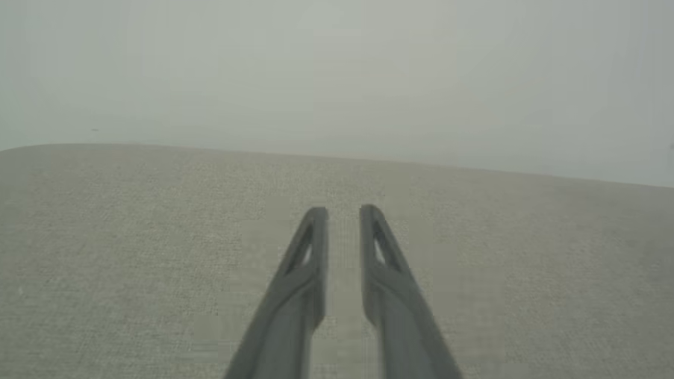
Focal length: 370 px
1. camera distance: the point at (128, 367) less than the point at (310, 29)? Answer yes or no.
yes
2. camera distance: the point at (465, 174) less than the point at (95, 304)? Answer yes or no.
no
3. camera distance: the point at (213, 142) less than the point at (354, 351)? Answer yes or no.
no
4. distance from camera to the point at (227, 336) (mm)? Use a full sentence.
The camera is separated from the point at (227, 336) by 226 mm.
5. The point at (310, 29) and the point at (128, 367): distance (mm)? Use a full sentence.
Measured point to point, the point at (310, 29) and the point at (128, 367) are 502 mm apart.
